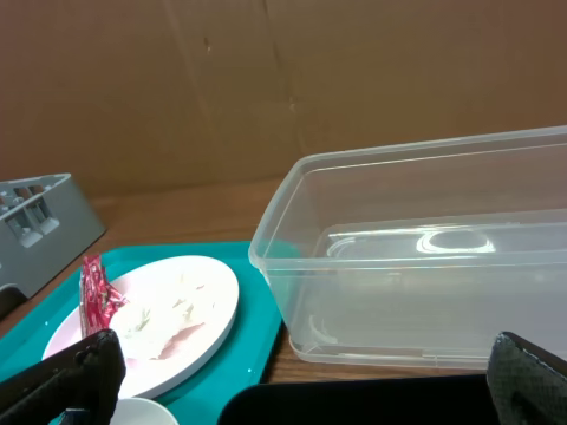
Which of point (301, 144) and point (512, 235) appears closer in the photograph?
point (512, 235)

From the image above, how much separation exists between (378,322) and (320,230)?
0.173m

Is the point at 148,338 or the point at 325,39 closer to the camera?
the point at 148,338

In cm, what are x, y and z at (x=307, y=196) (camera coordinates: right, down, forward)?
(2.6, -1.7, 40.1)

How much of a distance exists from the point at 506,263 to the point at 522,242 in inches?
7.25

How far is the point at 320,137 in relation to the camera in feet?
2.000

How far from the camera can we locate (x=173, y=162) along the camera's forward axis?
0.696 m

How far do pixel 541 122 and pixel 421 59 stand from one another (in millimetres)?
197

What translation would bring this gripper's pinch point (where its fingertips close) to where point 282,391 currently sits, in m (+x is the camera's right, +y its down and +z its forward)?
(-0.005, 0.080, 0.152)

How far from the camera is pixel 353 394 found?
23.3 cm

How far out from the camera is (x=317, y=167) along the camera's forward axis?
15.72 inches

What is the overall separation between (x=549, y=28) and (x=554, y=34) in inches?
0.42

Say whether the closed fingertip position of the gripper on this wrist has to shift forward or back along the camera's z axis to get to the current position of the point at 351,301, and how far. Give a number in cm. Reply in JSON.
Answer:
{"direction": "forward", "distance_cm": 17.2}

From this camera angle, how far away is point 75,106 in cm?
68.0

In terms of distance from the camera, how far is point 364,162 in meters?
0.390

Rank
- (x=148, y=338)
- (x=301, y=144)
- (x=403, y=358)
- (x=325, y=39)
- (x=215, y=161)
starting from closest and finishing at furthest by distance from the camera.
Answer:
(x=403, y=358) → (x=148, y=338) → (x=325, y=39) → (x=301, y=144) → (x=215, y=161)

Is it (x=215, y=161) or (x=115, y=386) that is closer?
(x=115, y=386)

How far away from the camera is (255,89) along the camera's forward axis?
1.934 ft

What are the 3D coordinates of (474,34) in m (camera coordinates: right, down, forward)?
(0.250, -0.233, 0.485)

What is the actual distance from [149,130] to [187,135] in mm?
69

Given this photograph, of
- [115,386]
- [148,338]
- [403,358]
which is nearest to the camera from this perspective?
[115,386]

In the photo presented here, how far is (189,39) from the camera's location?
0.571 m

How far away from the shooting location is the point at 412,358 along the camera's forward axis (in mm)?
280

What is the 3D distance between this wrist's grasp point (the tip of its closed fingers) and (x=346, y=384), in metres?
0.161

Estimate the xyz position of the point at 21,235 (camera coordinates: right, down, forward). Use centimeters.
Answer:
(-33.9, 3.0, 51.3)

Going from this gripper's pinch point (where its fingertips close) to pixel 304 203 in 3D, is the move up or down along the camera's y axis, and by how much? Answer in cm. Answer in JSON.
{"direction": "up", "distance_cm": 4.4}
